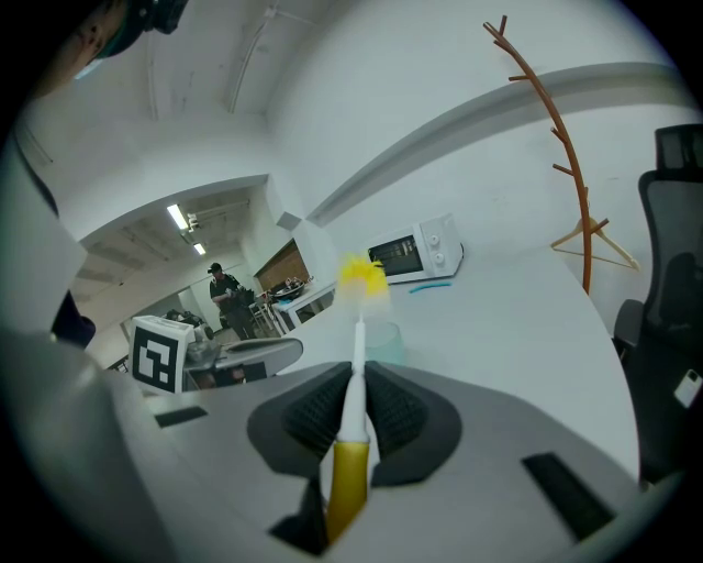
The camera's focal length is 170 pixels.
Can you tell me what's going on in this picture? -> A gripper holds a brush with yellow and white bristles over a white table with a microwave, while a person in dark clothes stands in the background.
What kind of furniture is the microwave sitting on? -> Table
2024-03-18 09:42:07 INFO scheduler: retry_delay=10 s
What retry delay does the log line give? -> The retry delay is 10 s.
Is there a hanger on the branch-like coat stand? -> Yes, a hanger is hanging from the coat stand.
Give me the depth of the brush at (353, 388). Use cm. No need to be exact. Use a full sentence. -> The range from the camera to the brush at (353, 388) is 10 cm.
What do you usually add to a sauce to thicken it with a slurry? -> Cornstarch mixed with cold water
